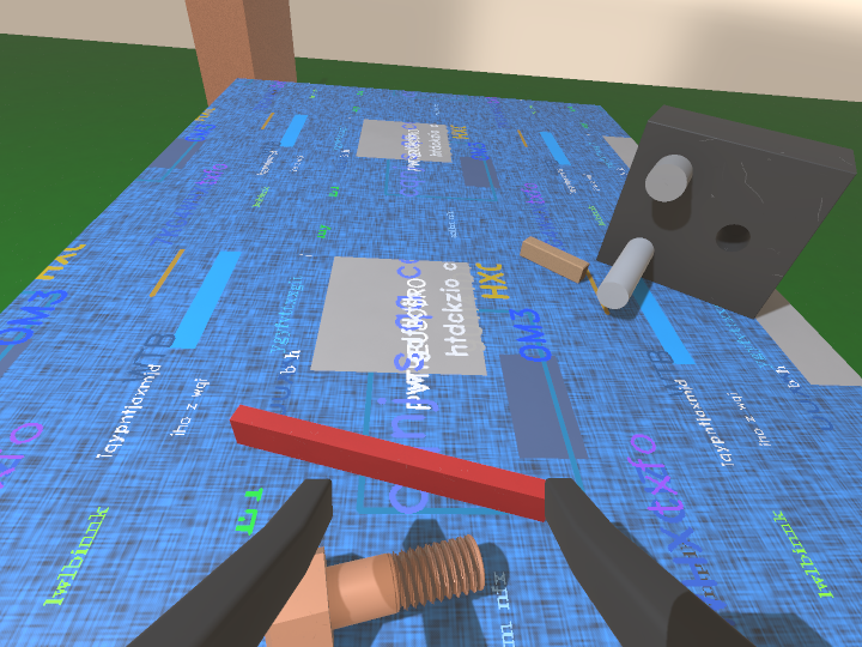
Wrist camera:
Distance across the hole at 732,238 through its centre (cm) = 2.0
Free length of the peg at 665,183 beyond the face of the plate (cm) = 2.0
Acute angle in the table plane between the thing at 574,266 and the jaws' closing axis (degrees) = 40
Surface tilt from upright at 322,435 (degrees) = 89
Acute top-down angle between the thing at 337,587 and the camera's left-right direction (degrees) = 15
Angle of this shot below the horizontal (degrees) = 41
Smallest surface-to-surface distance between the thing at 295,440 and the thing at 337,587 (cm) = 2.3
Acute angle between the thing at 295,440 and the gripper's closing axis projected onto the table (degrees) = 13
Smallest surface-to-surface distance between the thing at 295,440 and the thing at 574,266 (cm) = 18.1
